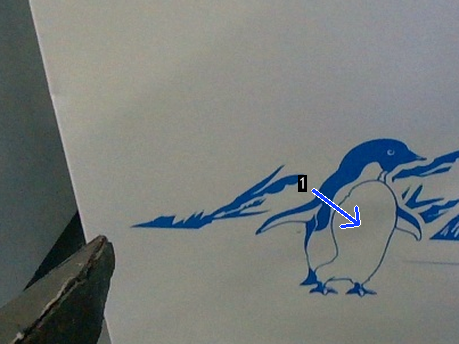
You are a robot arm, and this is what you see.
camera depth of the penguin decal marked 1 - 280 mm.
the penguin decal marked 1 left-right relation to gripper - Right.
